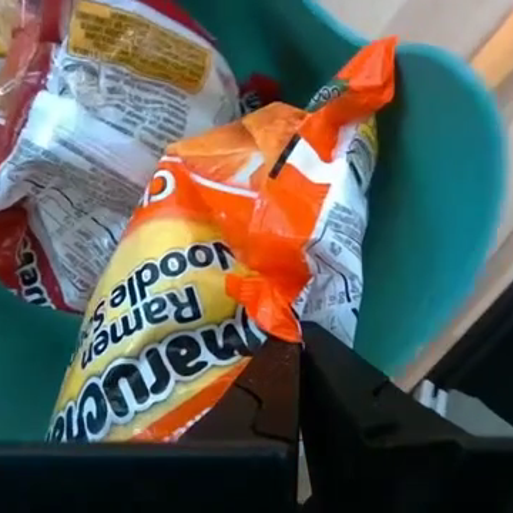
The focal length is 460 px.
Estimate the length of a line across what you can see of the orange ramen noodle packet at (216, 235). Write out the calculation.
True size ≈ 5.9 cm
Edge pixels: (136, 210), (362, 283)
Size in pixels = √((362 − 136)² + (283 − 210)²) = 237 px
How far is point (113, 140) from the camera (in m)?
0.123
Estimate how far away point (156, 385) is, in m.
0.099
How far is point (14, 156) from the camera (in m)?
0.120
